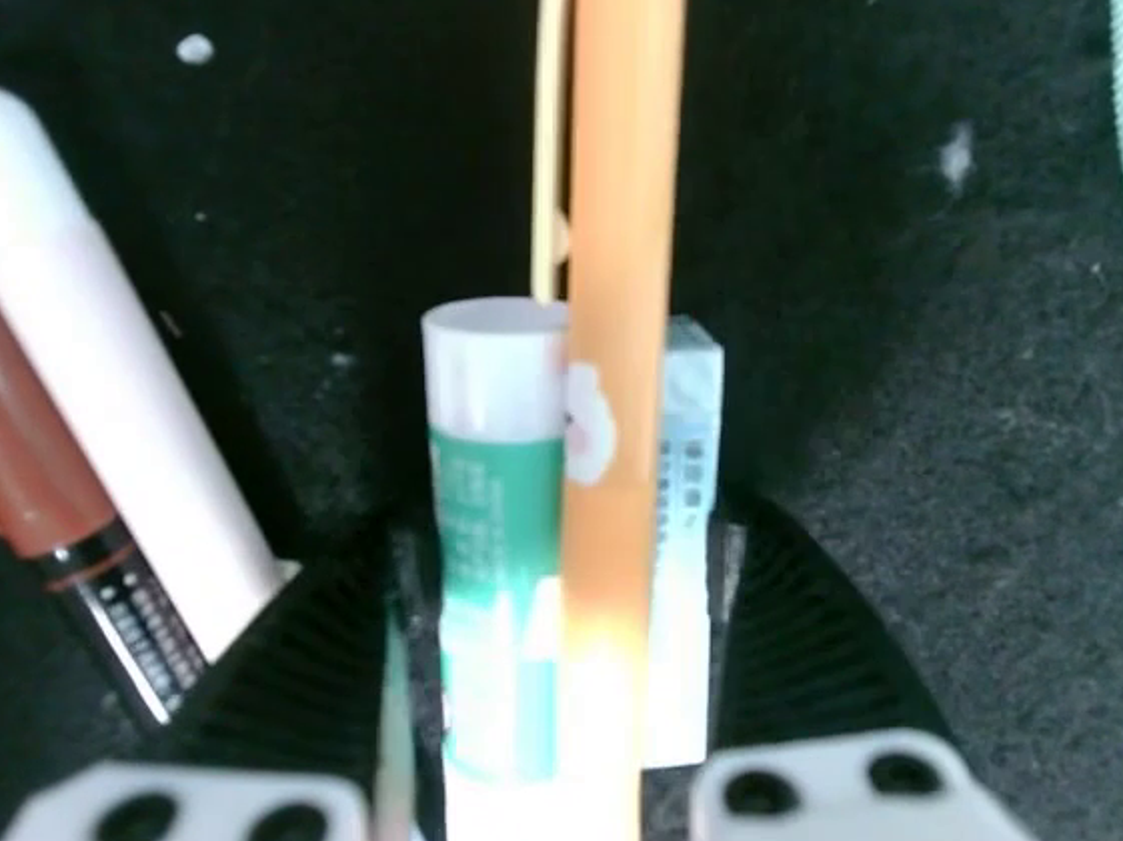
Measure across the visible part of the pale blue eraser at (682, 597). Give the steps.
Actual span ≈ 6.4 cm
Endpoints: (675, 765), (694, 323)
Span in pixels = √((694 - 675)² + (765 - 323)²) = 442 px
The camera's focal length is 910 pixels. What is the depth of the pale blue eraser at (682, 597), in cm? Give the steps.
Distance = focal length × actual span / span in pixels = 910 × 6.4 / 442 = 13.2 cm
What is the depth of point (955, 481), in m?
0.14
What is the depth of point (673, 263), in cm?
12.8
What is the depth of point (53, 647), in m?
0.14
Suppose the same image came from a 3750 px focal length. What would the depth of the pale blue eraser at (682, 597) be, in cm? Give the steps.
Distance = focal length × actual span / span in pixels = 3750 × 6.4 / 442 = 54.3 cm
